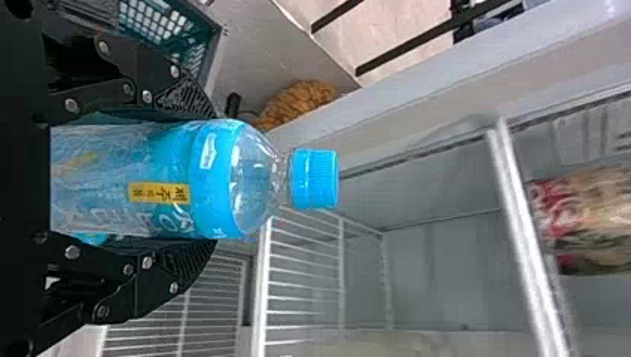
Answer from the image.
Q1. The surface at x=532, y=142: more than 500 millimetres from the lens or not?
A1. no

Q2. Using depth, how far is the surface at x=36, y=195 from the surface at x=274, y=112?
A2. 1233 millimetres

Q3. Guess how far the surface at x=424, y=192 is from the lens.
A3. 471 millimetres

